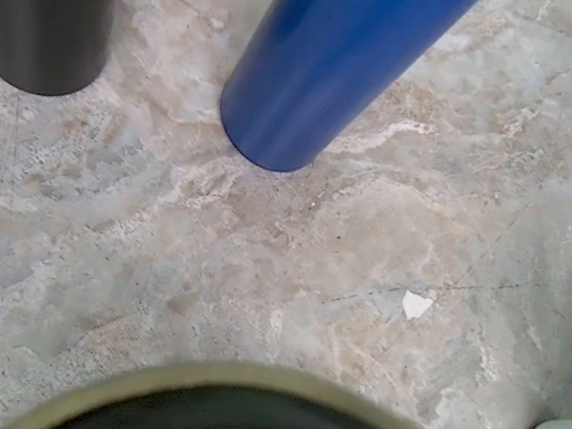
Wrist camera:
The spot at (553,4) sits 46.6 cm from the camera.
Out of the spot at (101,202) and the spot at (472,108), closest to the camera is the spot at (101,202).
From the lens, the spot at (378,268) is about 31.8 cm away.
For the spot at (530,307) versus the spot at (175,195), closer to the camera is the spot at (175,195).
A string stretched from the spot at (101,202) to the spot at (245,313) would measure 9.0 cm.
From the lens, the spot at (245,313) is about 27.5 cm away.
